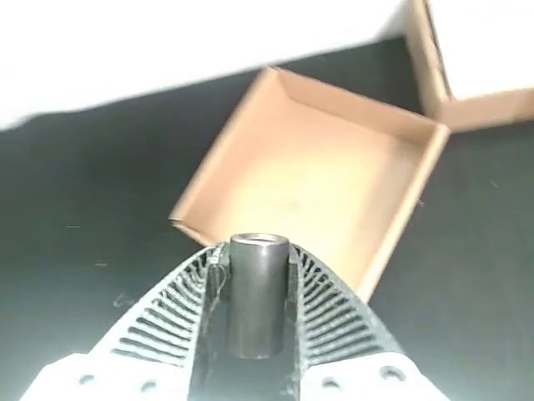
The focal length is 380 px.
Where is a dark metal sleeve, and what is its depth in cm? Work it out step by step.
Location: (256, 296)
Edge pixels: (230, 296), (287, 296)
Size in pixels = 287 - 230 = 57 px
Actual size ≈ 1.9 cm
Distance from the camera = focal length × actual size / size in pixels = 380 × 1.9 / 57 = 12.7 cm
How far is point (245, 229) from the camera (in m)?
0.32
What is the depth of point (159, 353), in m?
0.08
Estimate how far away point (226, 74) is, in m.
0.39
